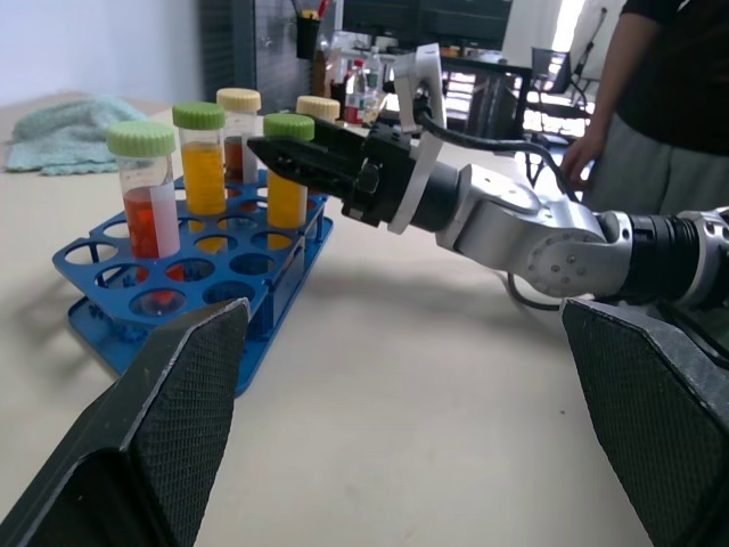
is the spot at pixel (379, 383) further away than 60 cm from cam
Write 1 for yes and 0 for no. 0
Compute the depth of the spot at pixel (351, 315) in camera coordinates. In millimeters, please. The depth is 315 mm.
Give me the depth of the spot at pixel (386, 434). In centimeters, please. It's roughly 22.8 cm from the lens.
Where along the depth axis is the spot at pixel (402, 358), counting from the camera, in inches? The camera is 11.1 in from the spot at pixel (402, 358).
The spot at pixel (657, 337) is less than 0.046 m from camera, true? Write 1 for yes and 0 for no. 0
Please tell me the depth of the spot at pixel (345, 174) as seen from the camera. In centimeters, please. Estimated at 28.4 cm.
